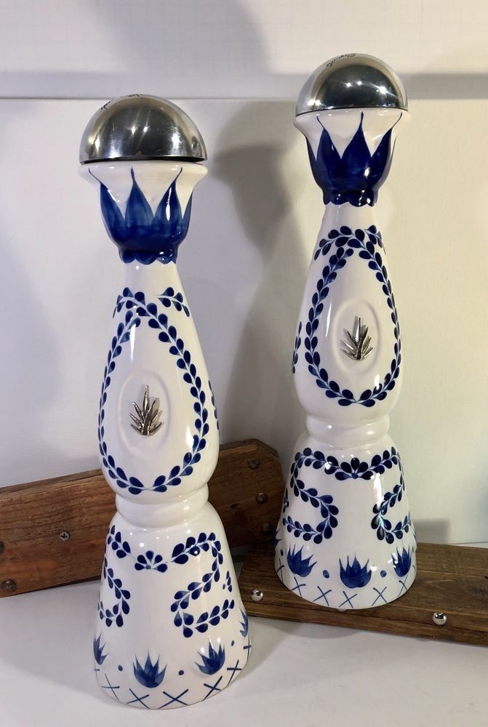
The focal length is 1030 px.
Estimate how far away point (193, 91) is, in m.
0.676
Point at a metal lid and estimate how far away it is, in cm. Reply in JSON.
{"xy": [140, 131], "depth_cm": 54.2}
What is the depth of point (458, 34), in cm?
67.6
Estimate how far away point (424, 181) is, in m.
0.685
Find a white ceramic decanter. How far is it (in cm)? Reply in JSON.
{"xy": [158, 431], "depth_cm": 57.4}
